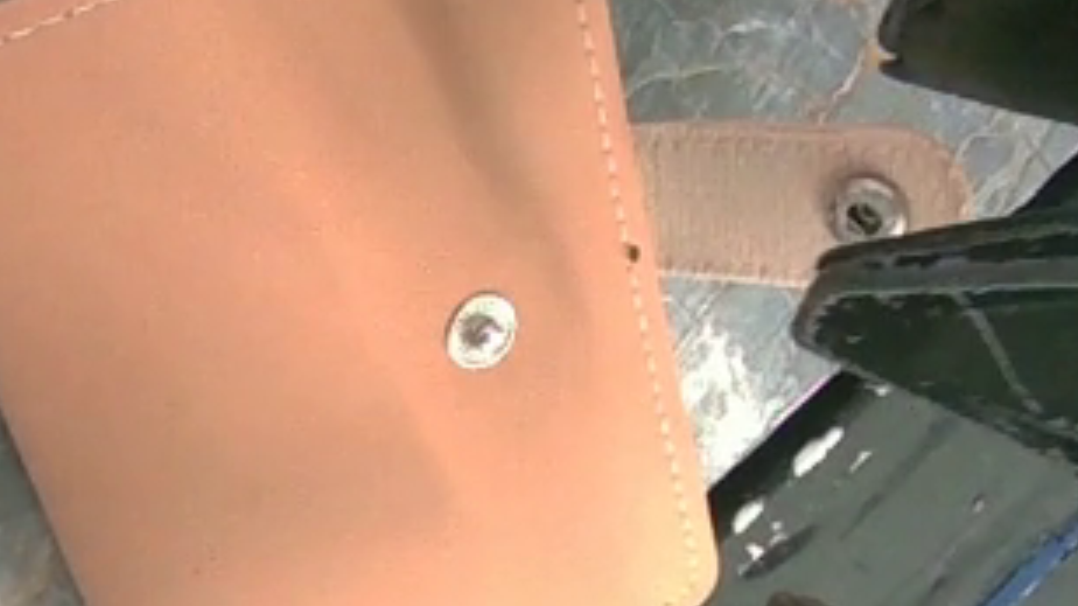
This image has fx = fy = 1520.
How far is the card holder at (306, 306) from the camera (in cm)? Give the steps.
Actual size ≈ 9.4 cm
Opposite edges: (25, 470), (801, 123)
Size in pixels = √((801 - 25)² + (470 - 123)²) = 850 px
Distance from the camera = focal length · actual size / size in pixels = 1520 · 9.4 / 850 = 16.8 cm
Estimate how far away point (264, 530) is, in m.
0.168
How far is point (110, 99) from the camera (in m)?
0.146
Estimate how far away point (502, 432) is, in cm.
17.6
